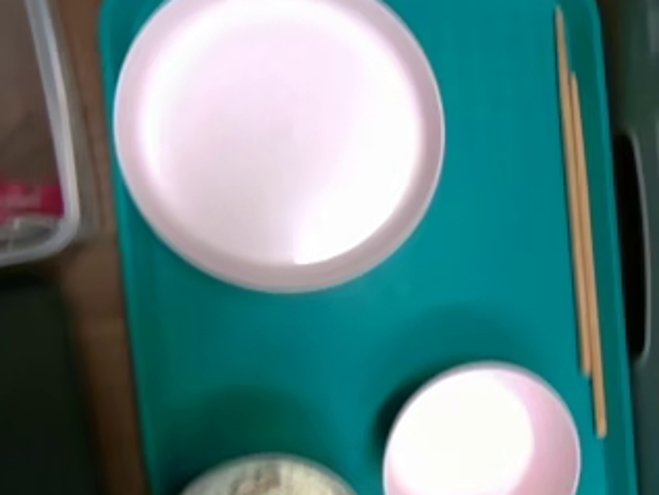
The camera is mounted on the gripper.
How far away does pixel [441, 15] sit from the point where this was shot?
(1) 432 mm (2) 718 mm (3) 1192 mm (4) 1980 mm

1

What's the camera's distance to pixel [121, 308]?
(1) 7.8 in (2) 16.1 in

2

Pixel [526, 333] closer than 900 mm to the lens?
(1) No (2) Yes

2

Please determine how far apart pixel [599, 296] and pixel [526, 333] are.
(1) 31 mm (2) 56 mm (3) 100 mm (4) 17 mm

2

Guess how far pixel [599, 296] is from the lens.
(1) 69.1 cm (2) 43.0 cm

2

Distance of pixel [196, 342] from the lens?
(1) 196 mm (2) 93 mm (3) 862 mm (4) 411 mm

4

